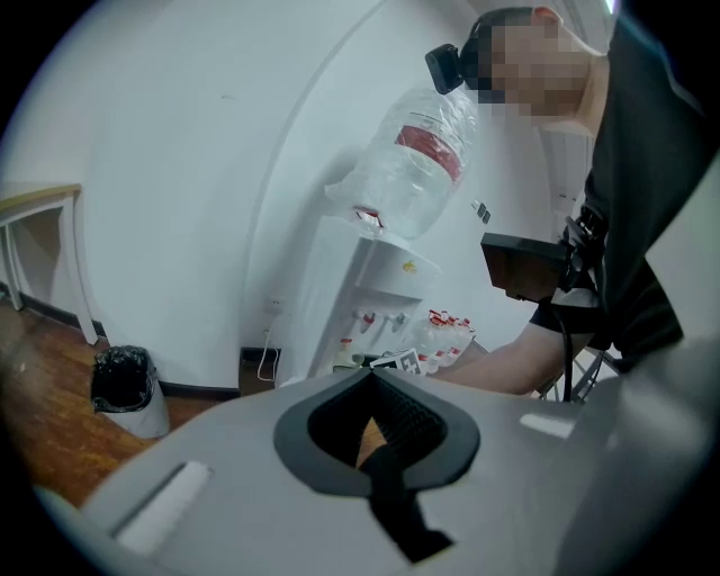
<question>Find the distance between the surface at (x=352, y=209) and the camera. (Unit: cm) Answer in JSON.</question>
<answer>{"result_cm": 38.3}</answer>
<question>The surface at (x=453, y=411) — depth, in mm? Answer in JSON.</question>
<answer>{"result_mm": 55}</answer>
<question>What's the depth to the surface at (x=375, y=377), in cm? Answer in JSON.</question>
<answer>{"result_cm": 9.5}</answer>
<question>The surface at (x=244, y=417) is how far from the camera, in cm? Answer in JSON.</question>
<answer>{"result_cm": 4.8}</answer>
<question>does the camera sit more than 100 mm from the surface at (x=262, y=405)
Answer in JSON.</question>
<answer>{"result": false}</answer>
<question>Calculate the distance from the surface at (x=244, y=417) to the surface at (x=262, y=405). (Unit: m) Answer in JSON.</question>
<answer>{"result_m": 0.010}</answer>
